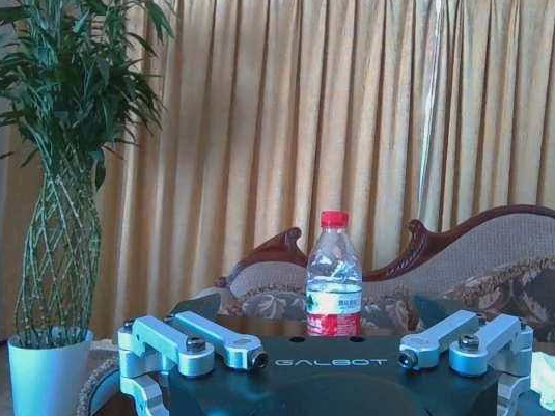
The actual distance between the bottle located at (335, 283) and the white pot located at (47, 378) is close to 1.76 m.
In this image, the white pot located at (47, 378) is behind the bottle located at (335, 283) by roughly 1.29 m.
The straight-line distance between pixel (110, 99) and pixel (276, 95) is 1.00 m.
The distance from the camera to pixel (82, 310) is 1.88 m.
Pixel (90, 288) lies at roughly 1.89 m from the camera.
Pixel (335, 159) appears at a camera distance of 2.40 m.
